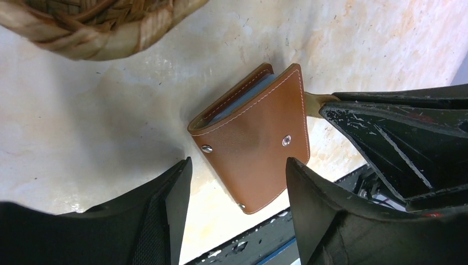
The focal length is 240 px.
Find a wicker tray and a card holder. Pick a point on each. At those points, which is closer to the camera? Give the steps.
Wicker tray: pixel (88, 30), depth ~ 4.3 cm
Card holder: pixel (254, 135), depth ~ 15.5 cm
Depths: 4.3 < 15.5
Answer: wicker tray
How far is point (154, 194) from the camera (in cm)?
8.7
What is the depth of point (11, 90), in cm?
8.6
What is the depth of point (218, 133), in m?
0.14
